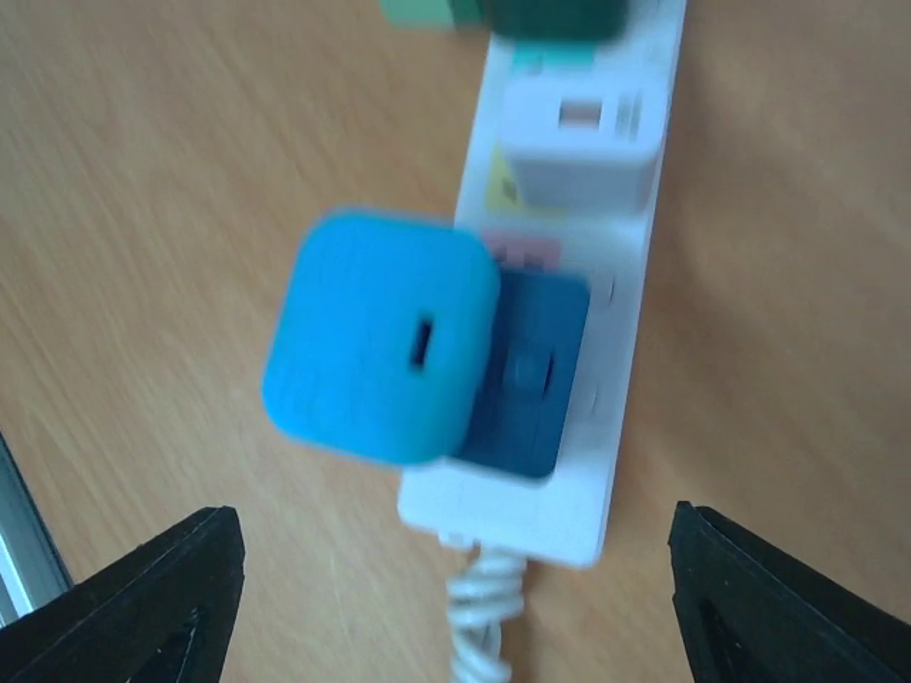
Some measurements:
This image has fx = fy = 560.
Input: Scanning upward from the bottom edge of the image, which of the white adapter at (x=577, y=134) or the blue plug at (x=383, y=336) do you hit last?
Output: the white adapter
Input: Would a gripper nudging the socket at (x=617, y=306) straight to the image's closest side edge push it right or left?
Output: right
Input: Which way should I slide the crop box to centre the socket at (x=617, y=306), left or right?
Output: right
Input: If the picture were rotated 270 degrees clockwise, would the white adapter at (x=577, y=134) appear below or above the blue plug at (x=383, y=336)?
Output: above
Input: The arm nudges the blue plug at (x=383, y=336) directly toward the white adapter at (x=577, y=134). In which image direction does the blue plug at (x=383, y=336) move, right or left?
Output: right
